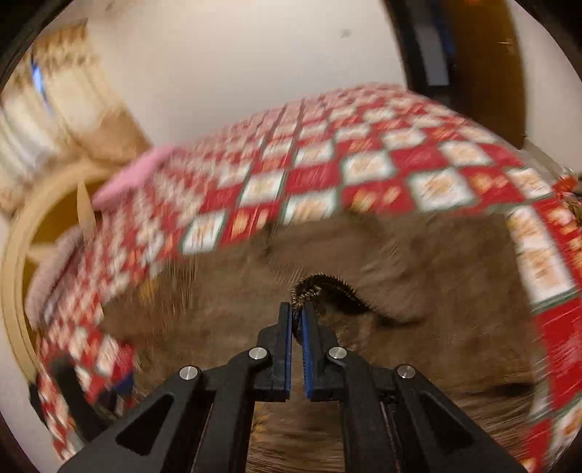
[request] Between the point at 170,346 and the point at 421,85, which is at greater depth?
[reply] point at 421,85
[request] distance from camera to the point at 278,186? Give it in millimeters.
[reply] 387
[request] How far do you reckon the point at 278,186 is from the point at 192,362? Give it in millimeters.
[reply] 311
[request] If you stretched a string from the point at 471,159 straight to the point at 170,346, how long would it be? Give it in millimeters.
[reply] 521
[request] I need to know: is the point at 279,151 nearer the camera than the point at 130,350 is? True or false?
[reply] false
